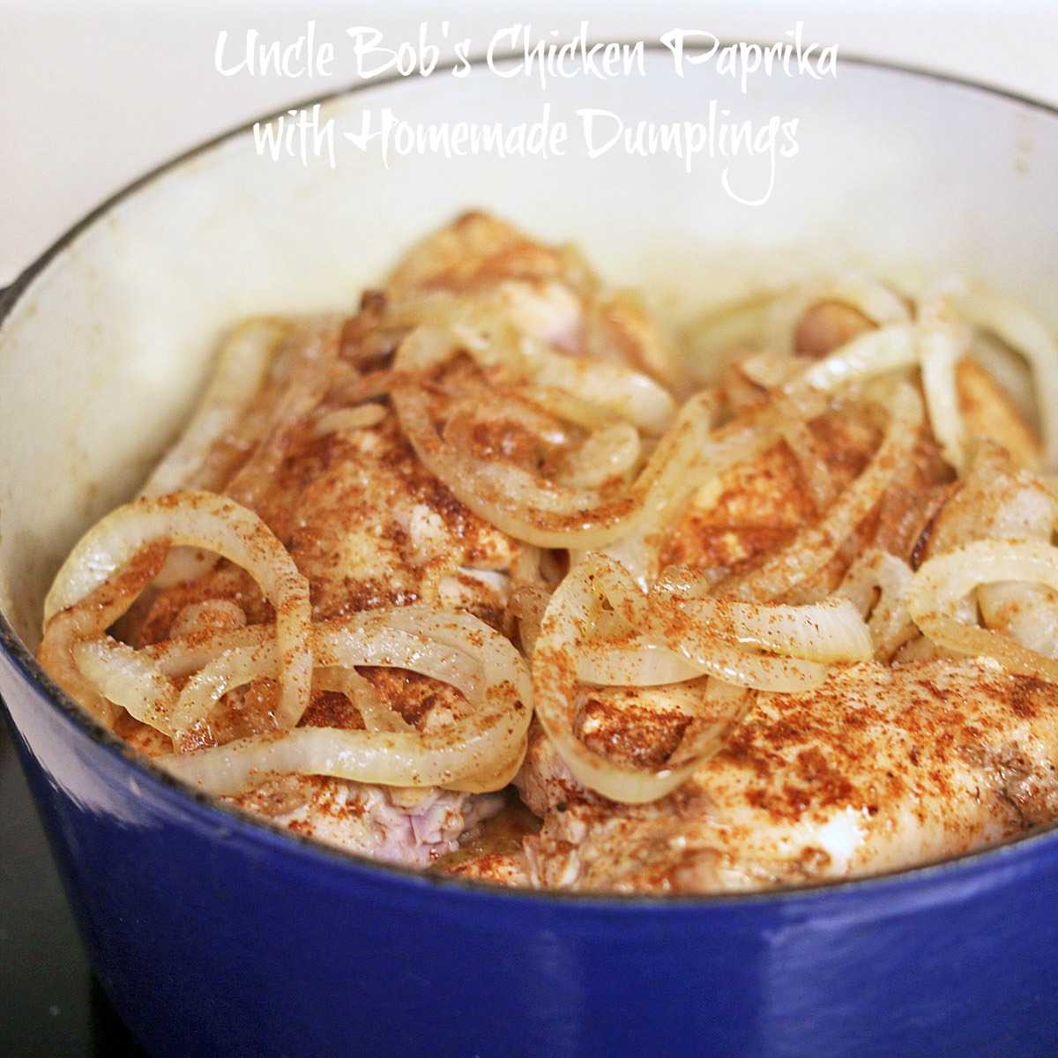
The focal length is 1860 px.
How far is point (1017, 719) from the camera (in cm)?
37.4
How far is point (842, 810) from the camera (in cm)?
35.5
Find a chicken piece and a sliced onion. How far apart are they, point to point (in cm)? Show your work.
Chicken piece: pixel (536, 293), depth ≈ 48.3 cm
Sliced onion: pixel (393, 751), depth ≈ 36.2 cm
Gap across the image ≈ 10.8 cm
Depth gap = 48.3 - 36.2 = 12.1 cm
Distance = √(gap across the image² + depth gap²) = √(10.8² + 12.1²) = 16.2 cm
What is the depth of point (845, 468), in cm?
43.8
